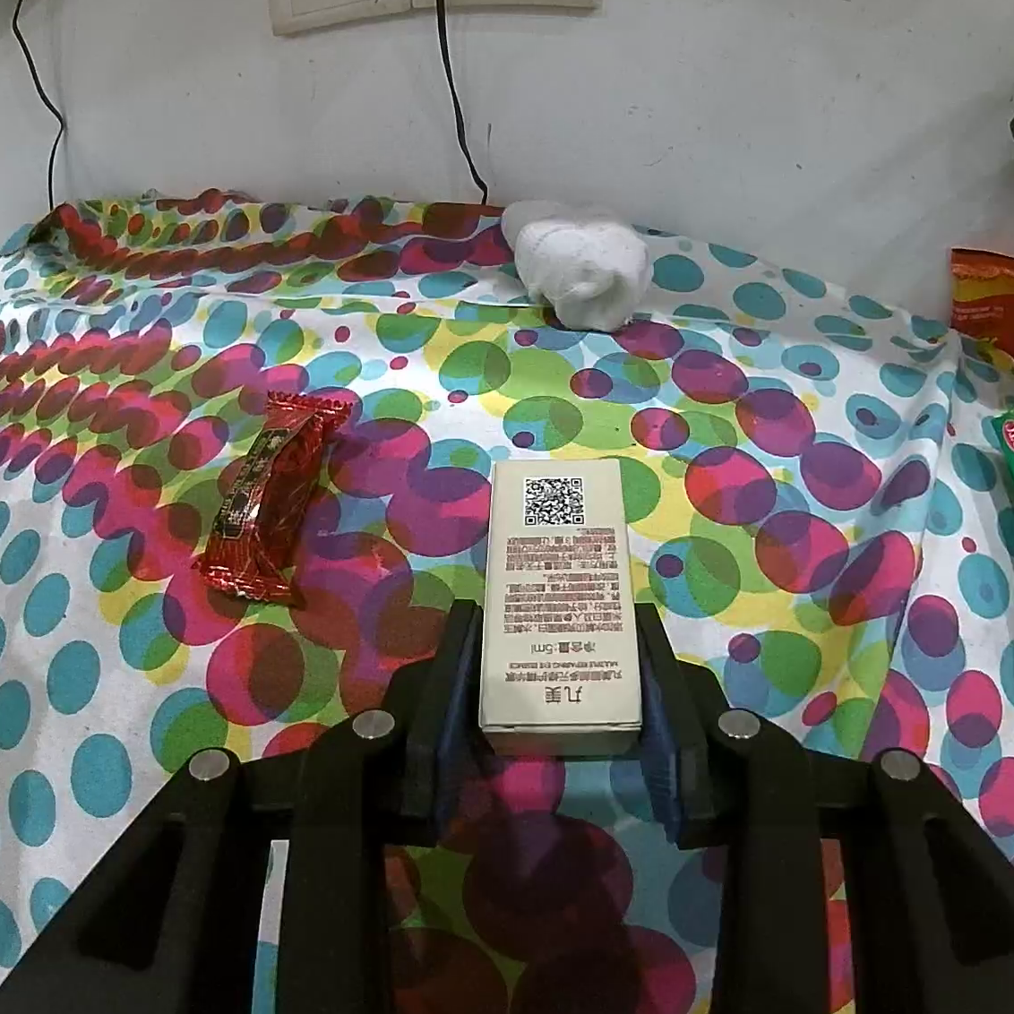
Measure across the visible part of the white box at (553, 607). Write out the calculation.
True span ≈ 2.8 cm
Edge pixels: (485, 607), (632, 607)
Span in pixels = 632 − 485 = 147 px
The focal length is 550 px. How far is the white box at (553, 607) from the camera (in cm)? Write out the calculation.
Distance = focal length × true span ÷ span in pixels = 550 × 2.8 ÷ 147 = 10.5 cm
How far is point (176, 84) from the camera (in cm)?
21.9
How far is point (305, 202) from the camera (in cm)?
28.0
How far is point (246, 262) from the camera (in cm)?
24.9
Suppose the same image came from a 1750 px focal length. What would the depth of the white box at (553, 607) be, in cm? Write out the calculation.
Distance = focal length × true span ÷ span in pixels = 1750 × 2.8 ÷ 147 = 33.3 cm
